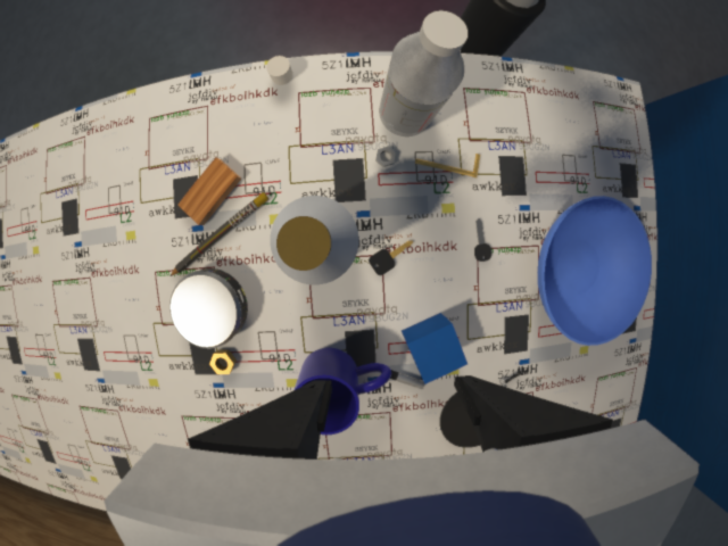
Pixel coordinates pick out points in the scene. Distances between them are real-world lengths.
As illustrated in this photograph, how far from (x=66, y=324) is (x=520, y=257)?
605 millimetres

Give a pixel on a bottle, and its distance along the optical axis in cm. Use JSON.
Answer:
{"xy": [314, 240], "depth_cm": 19.6}

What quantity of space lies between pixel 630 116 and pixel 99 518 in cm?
119.8

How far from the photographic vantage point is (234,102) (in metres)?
0.368

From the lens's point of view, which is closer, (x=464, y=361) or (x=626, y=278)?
(x=464, y=361)

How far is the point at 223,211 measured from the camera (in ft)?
1.253

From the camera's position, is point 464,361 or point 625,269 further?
point 625,269

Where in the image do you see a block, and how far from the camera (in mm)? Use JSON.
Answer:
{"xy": [435, 347], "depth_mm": 357}

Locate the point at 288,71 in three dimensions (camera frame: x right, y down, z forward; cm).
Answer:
(-8.1, -21.6, 34.4)

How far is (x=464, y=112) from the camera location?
0.378 m

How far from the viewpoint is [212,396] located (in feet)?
1.334

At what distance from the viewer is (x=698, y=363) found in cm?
41.1

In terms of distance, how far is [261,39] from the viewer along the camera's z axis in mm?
1185

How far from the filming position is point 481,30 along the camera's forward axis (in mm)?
413

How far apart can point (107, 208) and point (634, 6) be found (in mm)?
2362

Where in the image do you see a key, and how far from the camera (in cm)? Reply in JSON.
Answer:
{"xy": [386, 258], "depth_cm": 39.1}

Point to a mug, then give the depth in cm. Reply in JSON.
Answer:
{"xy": [341, 395], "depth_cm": 40.7}

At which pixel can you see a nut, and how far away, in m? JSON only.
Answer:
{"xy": [385, 150], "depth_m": 0.373}

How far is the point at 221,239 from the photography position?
1.264 ft

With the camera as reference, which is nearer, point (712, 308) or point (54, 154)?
point (54, 154)

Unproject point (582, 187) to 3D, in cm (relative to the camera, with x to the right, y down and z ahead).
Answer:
(27.4, -10.8, 39.3)

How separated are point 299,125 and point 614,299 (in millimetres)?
438

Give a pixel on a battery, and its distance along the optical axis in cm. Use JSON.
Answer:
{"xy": [407, 380], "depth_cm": 40.1}
